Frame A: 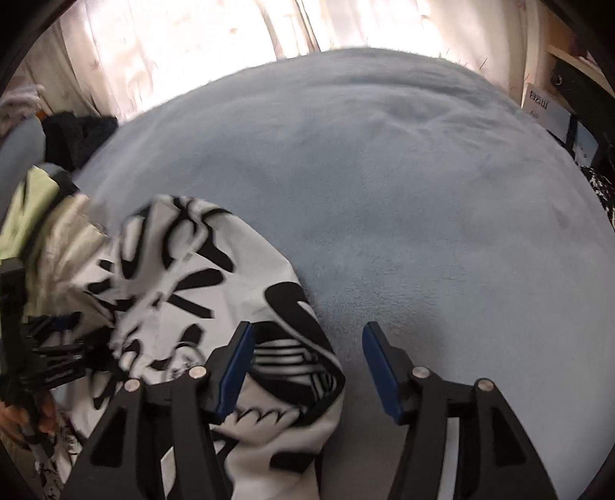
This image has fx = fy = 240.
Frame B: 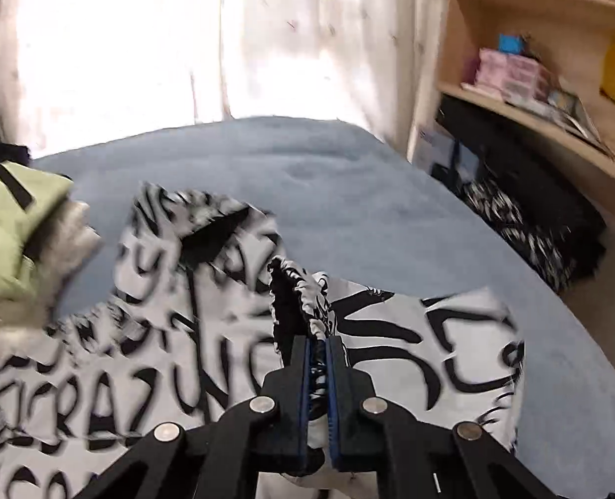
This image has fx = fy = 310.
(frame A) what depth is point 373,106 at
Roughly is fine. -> 29 centimetres
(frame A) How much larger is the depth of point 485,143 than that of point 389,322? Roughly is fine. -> 7 centimetres
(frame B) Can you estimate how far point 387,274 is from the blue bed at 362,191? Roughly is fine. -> 29 centimetres
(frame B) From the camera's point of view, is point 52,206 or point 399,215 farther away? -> Point 399,215
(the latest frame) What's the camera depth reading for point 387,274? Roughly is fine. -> 49 centimetres
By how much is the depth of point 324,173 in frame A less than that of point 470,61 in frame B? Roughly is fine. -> 75 centimetres
